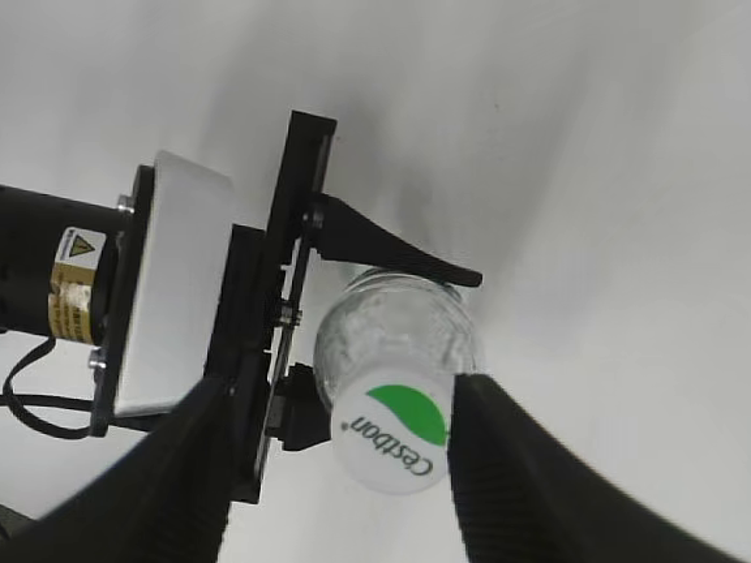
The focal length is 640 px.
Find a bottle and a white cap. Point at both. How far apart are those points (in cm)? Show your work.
Bottle: at (395, 338), depth ≈ 21.3 cm
White cap: at (390, 416), depth ≈ 15.7 cm
Offset across the image ≈ 1.6 cm
Depth offset = 21.3 - 15.7 = 5.6 cm
Total distance = √(offset across the image² + depth offset²) = √(1.6² + 5.6²) = 5.8 cm
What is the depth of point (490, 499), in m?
0.095
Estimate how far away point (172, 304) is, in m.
0.187
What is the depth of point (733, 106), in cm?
30.2
